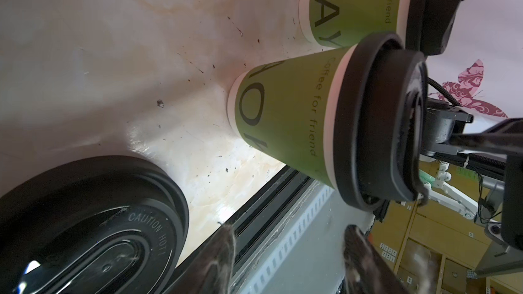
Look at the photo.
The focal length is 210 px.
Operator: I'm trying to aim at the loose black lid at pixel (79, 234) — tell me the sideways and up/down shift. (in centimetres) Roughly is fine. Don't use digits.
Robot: nine centimetres to the left, then one centimetre up
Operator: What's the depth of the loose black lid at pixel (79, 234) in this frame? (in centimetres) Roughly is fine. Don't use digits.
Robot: nine centimetres
